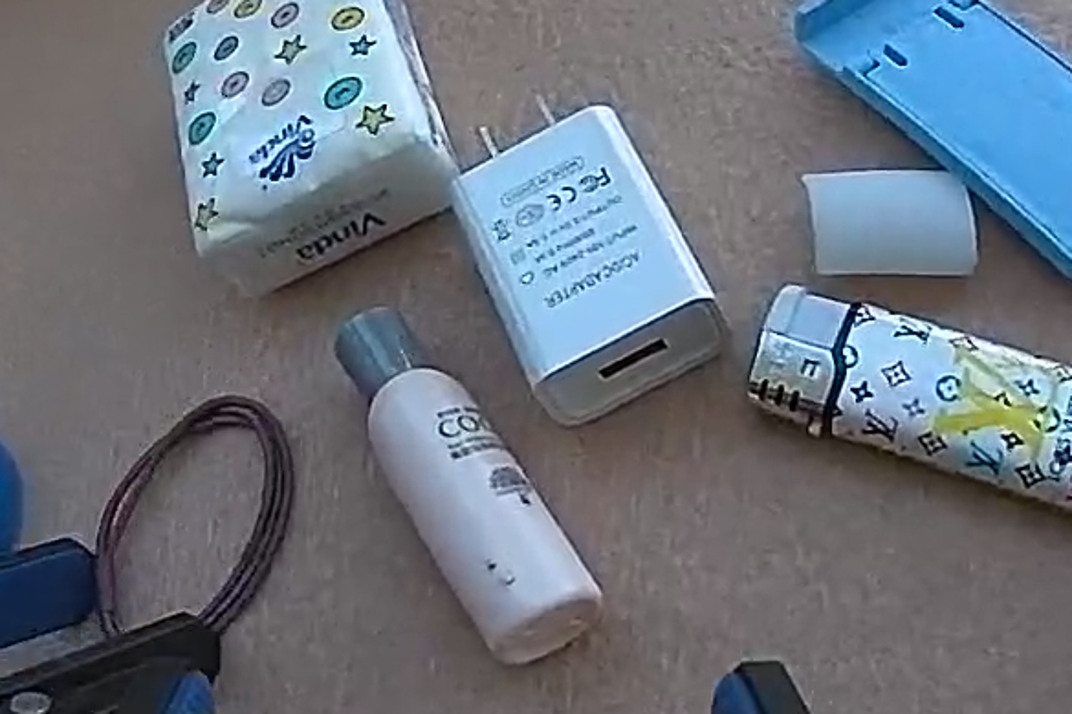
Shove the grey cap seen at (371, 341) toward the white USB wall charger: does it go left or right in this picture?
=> right
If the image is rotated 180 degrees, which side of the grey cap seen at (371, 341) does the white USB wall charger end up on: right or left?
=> left
